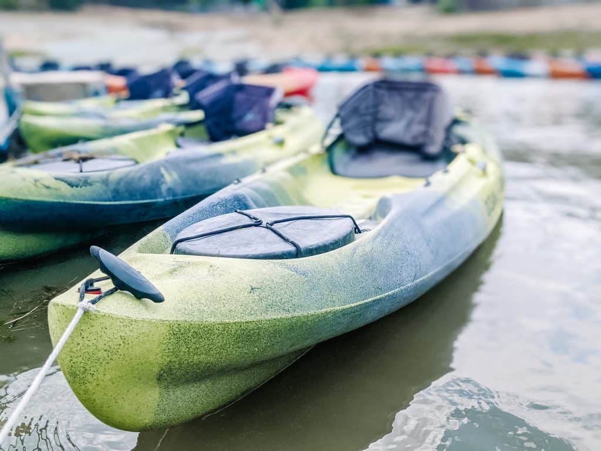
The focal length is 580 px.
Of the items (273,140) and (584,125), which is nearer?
(273,140)

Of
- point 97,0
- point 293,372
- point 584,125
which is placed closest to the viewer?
point 293,372

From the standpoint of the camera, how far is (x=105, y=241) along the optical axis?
4543mm

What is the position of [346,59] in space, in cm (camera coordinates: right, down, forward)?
(141, -509, 1770)

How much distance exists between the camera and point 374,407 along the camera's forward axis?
112 inches

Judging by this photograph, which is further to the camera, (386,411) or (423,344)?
(423,344)

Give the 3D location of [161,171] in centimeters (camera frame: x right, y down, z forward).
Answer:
(-114, -44, 474)

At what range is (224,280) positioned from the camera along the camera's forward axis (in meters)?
2.41

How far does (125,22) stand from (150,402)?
30587 millimetres

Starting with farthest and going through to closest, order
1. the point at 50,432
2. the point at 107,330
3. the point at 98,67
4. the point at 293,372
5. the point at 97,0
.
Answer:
the point at 97,0, the point at 98,67, the point at 293,372, the point at 50,432, the point at 107,330

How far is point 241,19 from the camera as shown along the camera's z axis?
3309 cm

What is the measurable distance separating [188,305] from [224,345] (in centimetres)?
22

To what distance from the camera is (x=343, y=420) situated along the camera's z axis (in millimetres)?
2732

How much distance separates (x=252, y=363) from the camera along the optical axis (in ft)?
8.14

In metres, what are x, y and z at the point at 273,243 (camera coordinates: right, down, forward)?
(-0.13, 0.09, 2.71)

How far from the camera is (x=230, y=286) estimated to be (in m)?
2.40

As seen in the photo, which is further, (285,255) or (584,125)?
(584,125)

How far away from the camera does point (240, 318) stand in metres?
2.35

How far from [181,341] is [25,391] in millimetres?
1129

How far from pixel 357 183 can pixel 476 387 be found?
2382 mm

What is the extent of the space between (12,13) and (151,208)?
27688 mm

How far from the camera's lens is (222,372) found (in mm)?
2428

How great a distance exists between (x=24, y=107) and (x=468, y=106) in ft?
27.4
